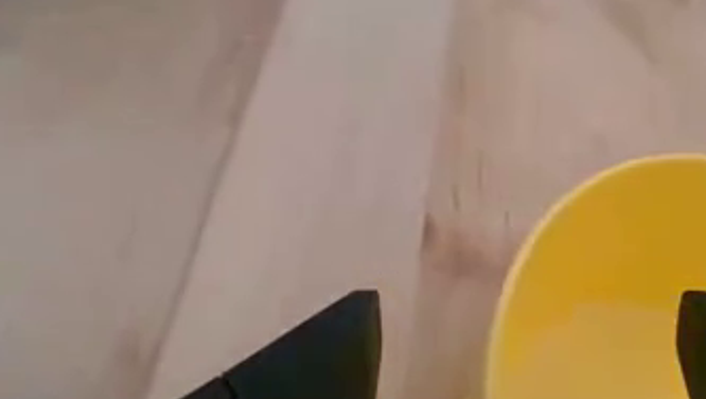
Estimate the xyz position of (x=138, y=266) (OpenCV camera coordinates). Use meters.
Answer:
(-0.041, 0.013, 0.142)

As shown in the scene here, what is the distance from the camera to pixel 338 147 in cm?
16.9

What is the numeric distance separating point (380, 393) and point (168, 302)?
1.77 inches

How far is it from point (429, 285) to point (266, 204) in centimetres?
4.0

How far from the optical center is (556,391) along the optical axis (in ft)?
0.49

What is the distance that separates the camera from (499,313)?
0.10 metres

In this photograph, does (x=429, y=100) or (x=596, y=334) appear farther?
(x=429, y=100)

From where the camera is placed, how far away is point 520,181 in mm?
180

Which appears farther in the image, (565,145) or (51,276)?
(565,145)

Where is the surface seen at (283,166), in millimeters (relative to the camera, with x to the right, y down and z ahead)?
(-15, -7, 162)

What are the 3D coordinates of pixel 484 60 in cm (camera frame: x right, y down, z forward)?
(3.9, -4.1, 20.0)

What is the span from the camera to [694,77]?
0.749 feet

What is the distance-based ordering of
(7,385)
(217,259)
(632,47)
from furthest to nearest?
(632,47)
(217,259)
(7,385)

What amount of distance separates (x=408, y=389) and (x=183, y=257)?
5.3 cm

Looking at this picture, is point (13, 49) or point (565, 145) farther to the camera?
point (565, 145)

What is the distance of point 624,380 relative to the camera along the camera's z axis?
15.5 centimetres

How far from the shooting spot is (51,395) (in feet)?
0.41

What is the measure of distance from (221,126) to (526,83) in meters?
0.09

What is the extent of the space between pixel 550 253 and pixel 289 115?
0.242ft

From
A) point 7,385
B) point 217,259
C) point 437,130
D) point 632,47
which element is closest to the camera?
point 7,385

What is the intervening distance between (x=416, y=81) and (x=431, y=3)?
0.108 ft

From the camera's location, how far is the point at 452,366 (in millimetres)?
148

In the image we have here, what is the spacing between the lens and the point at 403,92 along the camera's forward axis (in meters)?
0.18
